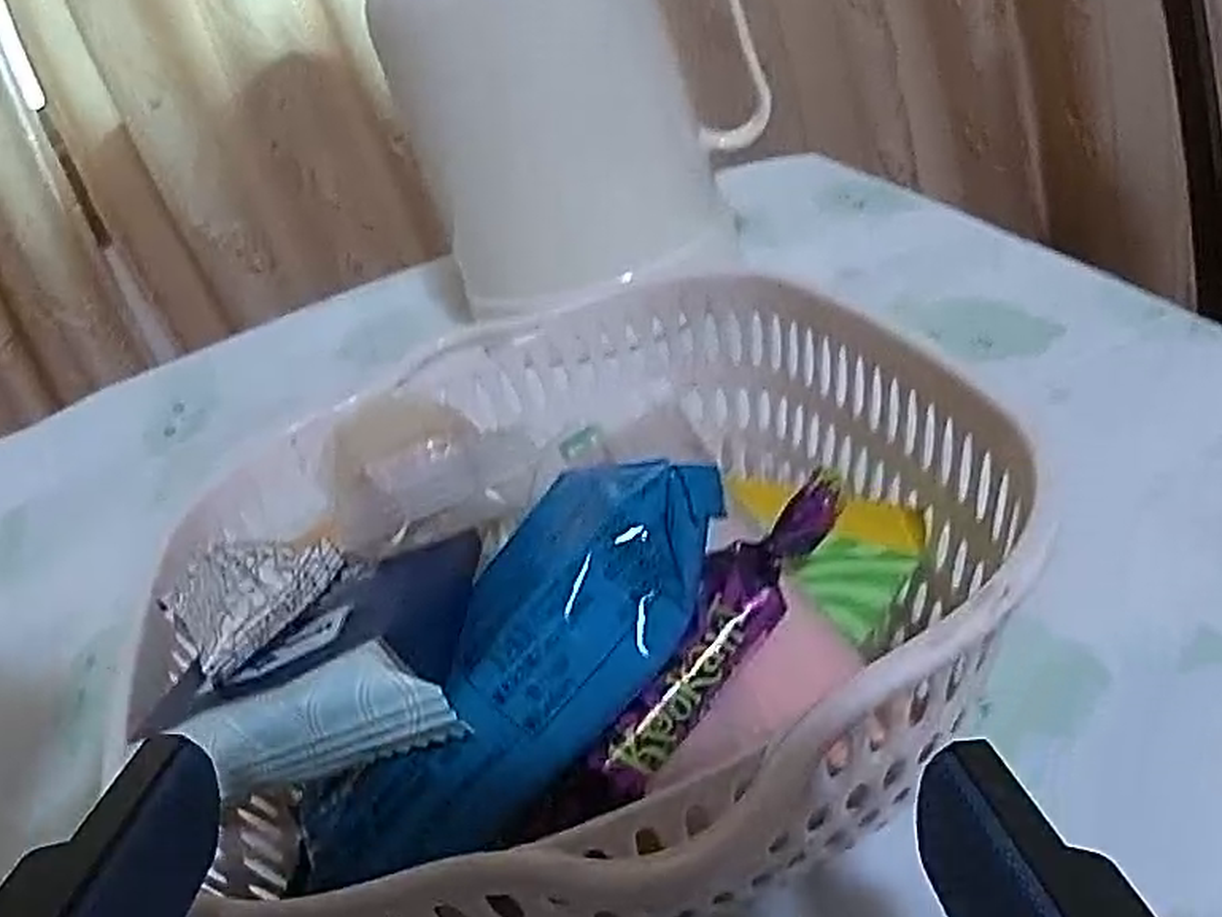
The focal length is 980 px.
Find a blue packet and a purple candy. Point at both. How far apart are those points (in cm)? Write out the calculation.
Blue packet: pixel (577, 607), depth ~ 14.0 cm
Purple candy: pixel (704, 655), depth ~ 15.2 cm
Gap across the image ~ 2.2 cm
Depth gap = 15.2 - 14.0 = 1.2 cm
Total distance = sqrt(gap across the image**2 + depth gap**2) = sqrt(2.2**2 + 1.2**2) = 2.5 cm
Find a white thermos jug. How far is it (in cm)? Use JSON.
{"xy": [545, 65], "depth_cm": 35.1}
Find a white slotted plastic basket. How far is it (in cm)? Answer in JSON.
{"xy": [895, 415], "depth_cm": 19.0}
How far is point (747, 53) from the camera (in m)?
0.379
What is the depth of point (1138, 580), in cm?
20.1
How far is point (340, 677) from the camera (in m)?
0.133
